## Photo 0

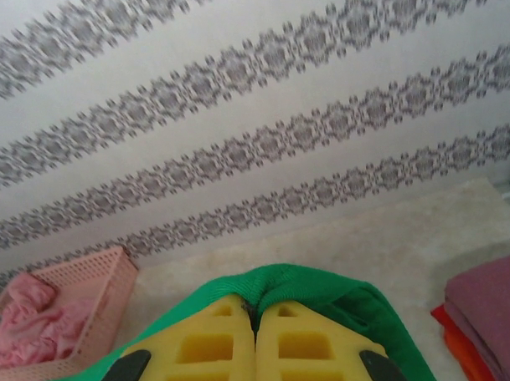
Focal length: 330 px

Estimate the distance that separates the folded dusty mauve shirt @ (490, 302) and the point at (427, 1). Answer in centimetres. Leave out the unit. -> 37.3
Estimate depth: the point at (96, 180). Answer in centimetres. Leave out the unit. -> 62.0
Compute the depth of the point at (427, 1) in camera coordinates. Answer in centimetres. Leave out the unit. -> 41.8
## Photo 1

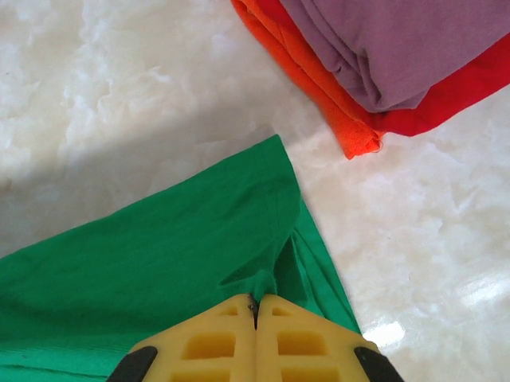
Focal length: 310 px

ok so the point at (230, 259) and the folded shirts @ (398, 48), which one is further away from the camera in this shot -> point at (230, 259)
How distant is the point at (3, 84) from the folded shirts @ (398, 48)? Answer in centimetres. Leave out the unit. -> 27.6
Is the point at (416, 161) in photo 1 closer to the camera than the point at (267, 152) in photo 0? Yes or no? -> Yes
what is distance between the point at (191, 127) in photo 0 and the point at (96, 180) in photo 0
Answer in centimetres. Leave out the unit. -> 22.6
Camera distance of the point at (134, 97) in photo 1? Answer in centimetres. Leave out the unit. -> 22.9
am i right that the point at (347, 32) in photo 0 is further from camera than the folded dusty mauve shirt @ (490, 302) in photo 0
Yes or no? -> Yes
